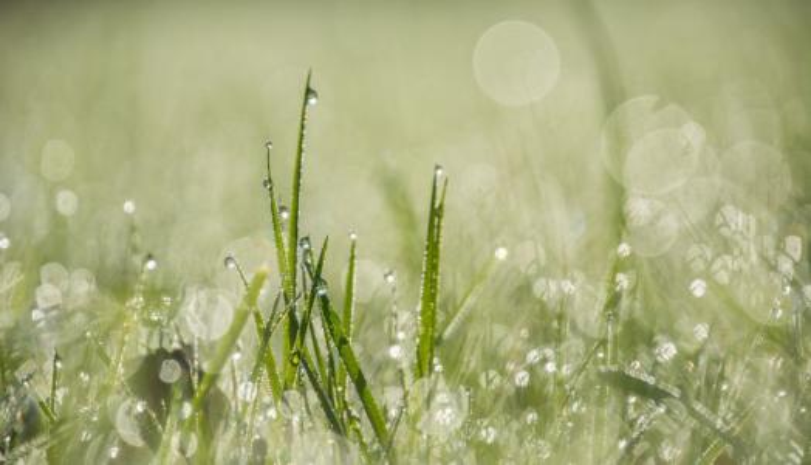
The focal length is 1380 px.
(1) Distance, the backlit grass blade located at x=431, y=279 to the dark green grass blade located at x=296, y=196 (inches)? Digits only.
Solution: 1.2
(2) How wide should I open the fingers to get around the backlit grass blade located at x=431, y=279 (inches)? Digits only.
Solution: 0.1
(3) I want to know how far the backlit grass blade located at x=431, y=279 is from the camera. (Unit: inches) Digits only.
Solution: 10.0
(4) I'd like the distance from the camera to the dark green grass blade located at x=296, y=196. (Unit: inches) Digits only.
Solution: 10.4
